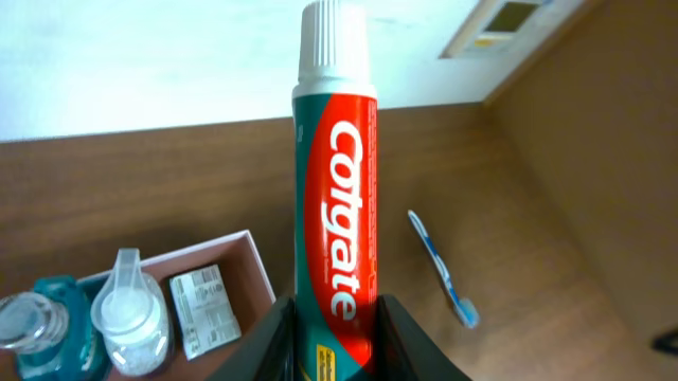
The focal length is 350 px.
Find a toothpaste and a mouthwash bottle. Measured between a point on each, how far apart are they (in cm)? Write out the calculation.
Toothpaste: pixel (335, 94), depth ≈ 8.2 cm
Mouthwash bottle: pixel (50, 334), depth ≈ 21.7 cm
Offset across the image ≈ 21.7 cm
Depth offset = 21.7 - 8.2 = 13.5 cm
Distance = √(offset across the image² + depth offset²) = √(21.7² + 13.5²) = 25.6 cm
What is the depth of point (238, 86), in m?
0.473
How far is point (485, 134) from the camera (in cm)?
73.3
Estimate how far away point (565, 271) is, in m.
0.616
